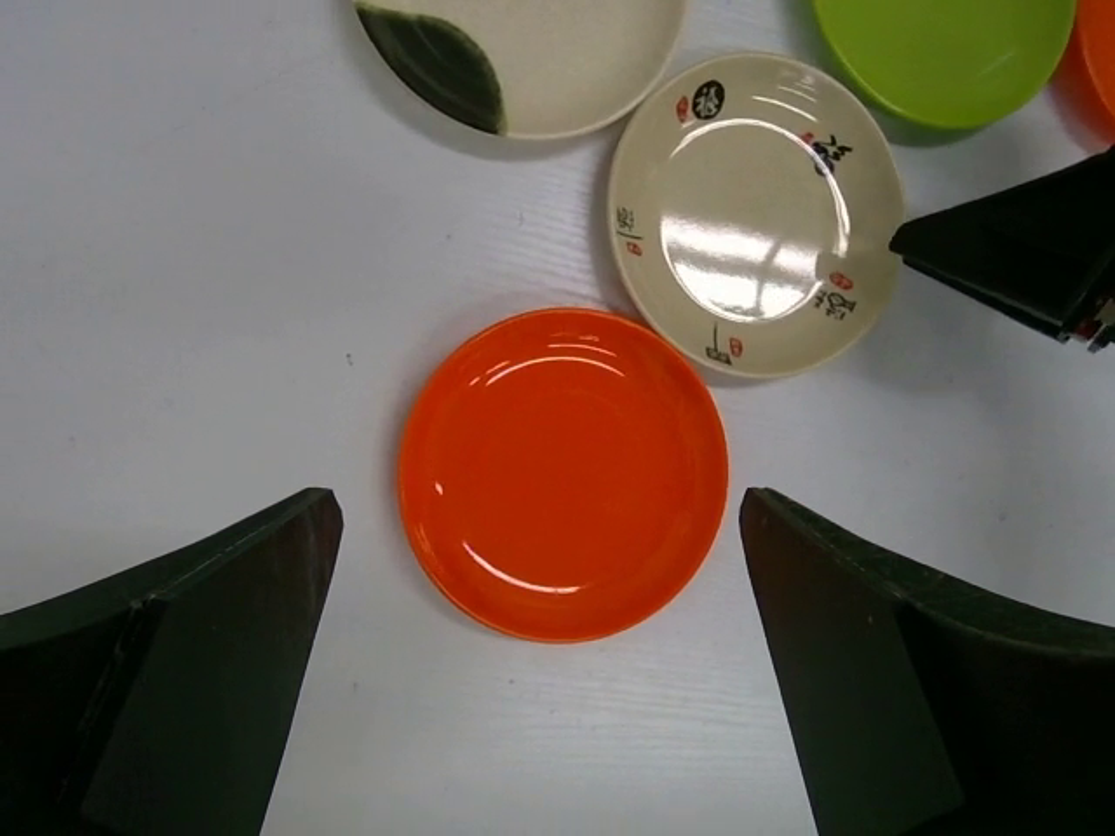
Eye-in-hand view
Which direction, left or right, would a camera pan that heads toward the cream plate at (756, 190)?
right
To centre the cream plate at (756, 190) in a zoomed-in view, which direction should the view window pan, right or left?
right
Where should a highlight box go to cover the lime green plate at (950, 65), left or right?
right
